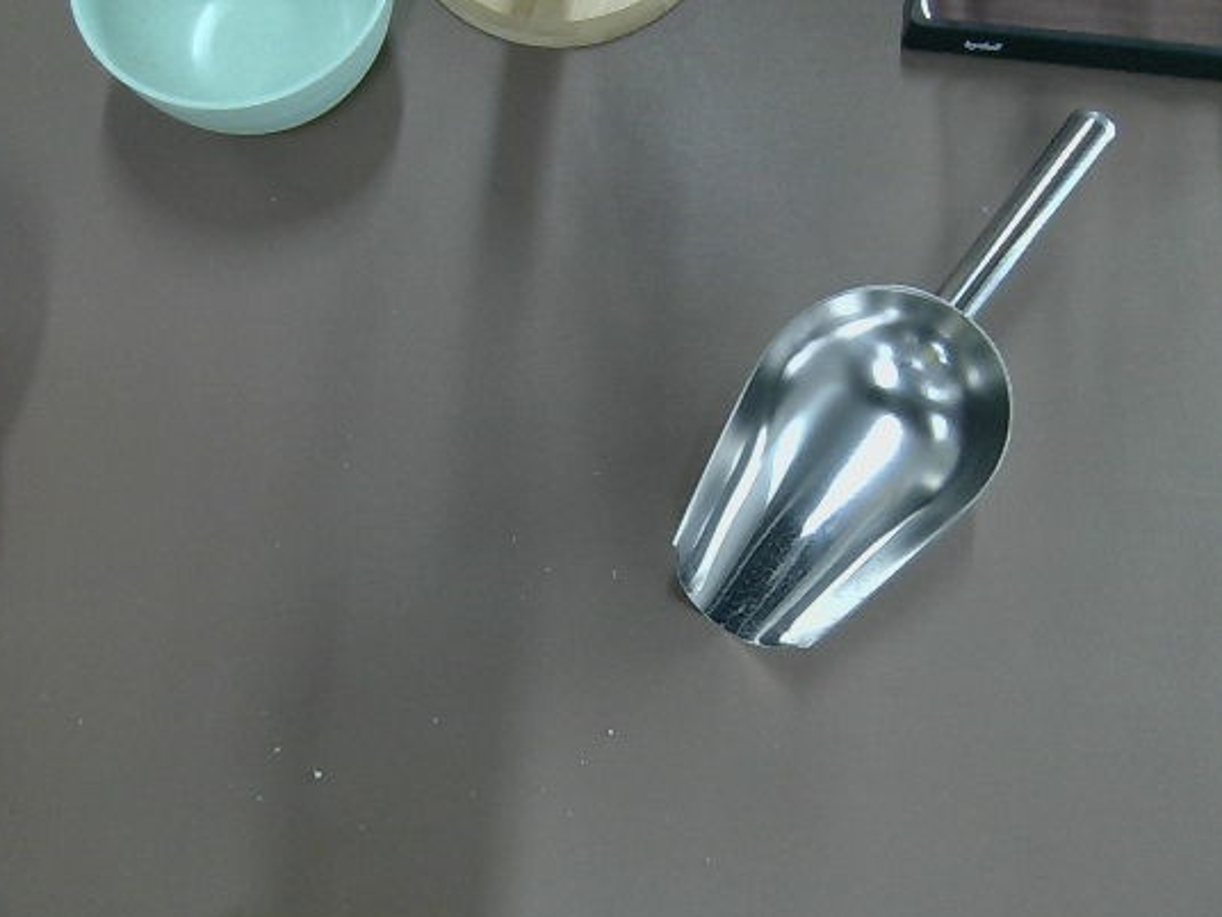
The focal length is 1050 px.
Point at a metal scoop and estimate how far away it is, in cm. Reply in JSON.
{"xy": [862, 436], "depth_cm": 41.0}
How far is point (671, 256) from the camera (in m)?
0.454
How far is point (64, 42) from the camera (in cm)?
48.7
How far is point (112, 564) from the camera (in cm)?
43.9
